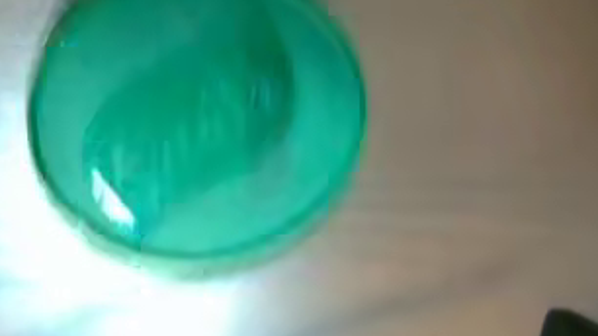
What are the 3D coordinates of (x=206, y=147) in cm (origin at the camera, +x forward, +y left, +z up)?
(11.7, 1.8, 0.4)

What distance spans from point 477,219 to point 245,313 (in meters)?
0.094

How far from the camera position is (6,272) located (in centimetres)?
21.7

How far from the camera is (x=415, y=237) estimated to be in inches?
9.72

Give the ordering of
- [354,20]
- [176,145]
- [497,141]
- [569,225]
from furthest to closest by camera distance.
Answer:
[569,225] → [497,141] → [354,20] → [176,145]

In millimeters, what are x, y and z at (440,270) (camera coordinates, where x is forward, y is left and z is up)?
(256, -53, -39)

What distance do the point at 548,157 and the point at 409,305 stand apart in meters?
0.076

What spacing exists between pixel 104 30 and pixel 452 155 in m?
0.155

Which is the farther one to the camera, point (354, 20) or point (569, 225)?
point (569, 225)

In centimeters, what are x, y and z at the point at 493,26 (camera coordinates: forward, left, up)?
(21.6, -6.2, 4.6)

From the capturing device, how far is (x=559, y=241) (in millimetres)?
262

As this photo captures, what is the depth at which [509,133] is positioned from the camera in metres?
0.235

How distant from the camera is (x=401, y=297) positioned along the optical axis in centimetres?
25.8

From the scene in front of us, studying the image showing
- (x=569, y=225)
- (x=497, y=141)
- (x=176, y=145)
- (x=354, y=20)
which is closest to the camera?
(x=176, y=145)

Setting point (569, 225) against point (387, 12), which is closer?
point (387, 12)

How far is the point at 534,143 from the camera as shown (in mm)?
239

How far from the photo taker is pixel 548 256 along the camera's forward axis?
264 mm

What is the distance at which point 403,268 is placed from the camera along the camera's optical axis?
0.252 metres

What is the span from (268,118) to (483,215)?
0.493 feet

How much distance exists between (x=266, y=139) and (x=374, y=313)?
0.510 ft

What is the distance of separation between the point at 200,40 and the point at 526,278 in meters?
0.199

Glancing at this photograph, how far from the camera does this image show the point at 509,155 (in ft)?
0.786

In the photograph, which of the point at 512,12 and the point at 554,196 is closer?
the point at 512,12
